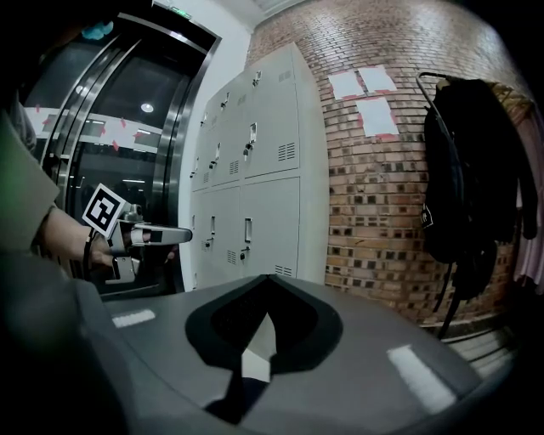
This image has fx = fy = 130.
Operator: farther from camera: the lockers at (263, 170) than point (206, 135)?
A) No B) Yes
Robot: A) No
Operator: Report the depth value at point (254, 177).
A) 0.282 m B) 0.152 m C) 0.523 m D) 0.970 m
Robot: C) 0.523 m
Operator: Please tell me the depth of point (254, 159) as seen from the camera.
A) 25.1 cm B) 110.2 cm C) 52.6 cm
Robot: C) 52.6 cm
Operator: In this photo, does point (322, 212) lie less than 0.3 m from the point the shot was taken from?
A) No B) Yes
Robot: A) No
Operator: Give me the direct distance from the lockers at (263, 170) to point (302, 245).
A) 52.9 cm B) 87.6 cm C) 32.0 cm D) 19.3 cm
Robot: C) 32.0 cm
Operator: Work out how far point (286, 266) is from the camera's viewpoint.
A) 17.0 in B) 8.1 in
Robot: A) 17.0 in
